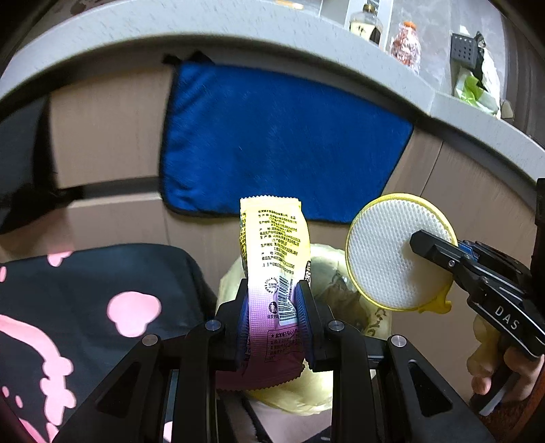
The depth of pixel (434, 250) is 11.5 cm.
The segment joining pixel (106, 262) and pixel (231, 347) has a length of 26.7 cm.
From pixel (434, 250) to pixel (396, 72) it is 24.6 cm.
Pixel (231, 347) appears at a camera distance of 6.9 cm.
